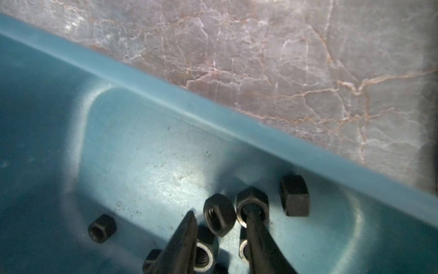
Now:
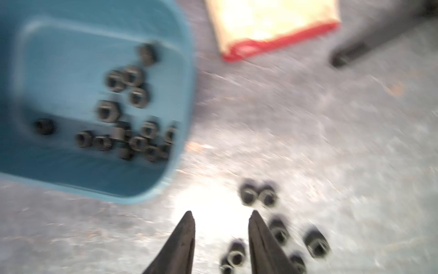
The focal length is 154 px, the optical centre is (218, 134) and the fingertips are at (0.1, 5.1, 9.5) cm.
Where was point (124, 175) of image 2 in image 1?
out of view
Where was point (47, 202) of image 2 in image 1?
out of view
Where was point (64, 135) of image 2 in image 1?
[126, 242]
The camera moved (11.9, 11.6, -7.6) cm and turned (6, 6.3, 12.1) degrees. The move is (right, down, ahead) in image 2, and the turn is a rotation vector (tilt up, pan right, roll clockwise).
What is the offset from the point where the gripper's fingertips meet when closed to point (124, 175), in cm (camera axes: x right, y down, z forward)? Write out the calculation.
In image 1: out of view, so can't triangulate
Depth by eye ≈ 16.7 cm
Right of the camera ≈ -10.3 cm
Down from the camera ≈ 4.1 cm
Offset = (right, down, depth) − fingertips = (-10.3, 4.1, 16.7) − (0.1, 5.1, 9.5) = (-10.4, -1.0, 7.2) cm
Between the fingers? no
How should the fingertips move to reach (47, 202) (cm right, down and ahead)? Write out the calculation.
In image 1: out of view, so can't triangulate
Depth by eye ≈ 20.2 cm
Right of the camera ≈ -22.7 cm
Down from the camera ≈ 8.4 cm
Offset = (right, down, depth) − fingertips = (-22.7, 8.4, 20.2) − (0.1, 5.1, 9.5) = (-22.8, 3.3, 10.7) cm
Between the fingers? no
